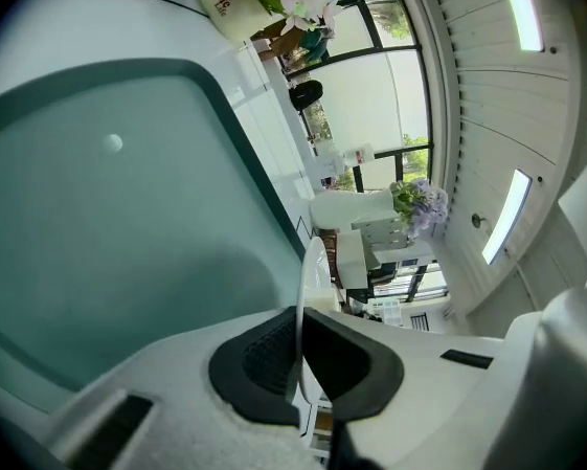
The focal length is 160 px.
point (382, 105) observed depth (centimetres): 192.4
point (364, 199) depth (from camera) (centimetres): 36.1
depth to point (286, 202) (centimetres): 27.6
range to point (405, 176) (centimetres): 269.3
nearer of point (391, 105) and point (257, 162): point (257, 162)
